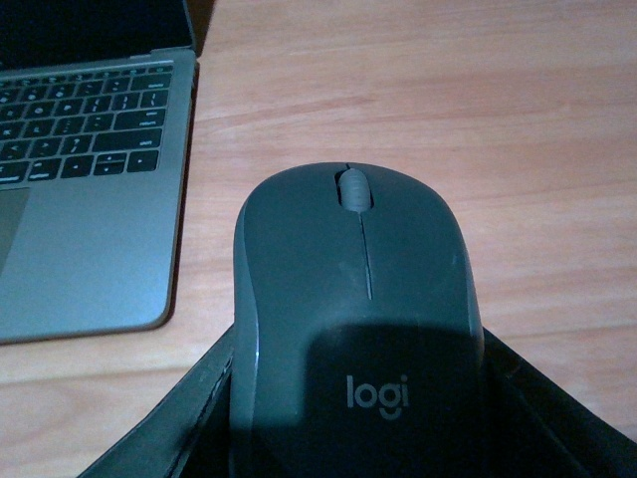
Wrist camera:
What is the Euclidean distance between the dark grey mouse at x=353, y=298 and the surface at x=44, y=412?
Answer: About 162 millimeters.
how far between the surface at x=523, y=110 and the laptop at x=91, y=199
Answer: About 264 millimeters.
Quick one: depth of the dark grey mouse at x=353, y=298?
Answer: About 77 millimeters.
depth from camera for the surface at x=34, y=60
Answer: About 266 millimeters.
